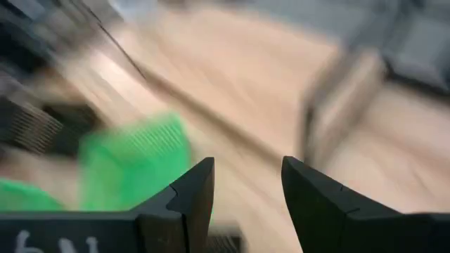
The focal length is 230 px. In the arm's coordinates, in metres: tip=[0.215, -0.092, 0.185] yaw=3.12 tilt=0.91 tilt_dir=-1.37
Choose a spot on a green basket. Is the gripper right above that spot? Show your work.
Green basket: at (135, 157)
Where the gripper would land: (278, 222)
Gap right in the picture ≈ -0.210 m
Gap up in the picture ≈ 0.099 m
Picture right, in the arm's axes = (cos(yaw), sin(yaw)) = (cos(3.12), sin(3.12)) = (-1.000, 0.022)
Picture up, in the arm's axes = (-sin(yaw), cos(yaw)) = (-0.022, -1.000)
Move = gap right * picture right + gap up * picture up = -0.210 * (-1.000, 0.022) + 0.099 * (-0.022, -1.000) = (0.208, -0.104) m
New position = tip + move = (0.215, -0.092) + (0.208, -0.104) = (0.423, -0.196) m
Distance to move = sqrt(0.208^2 + (-0.104)^2) = 0.233 m
Lined up (within 0.02 m)? 0.233 >= 0.02, so no
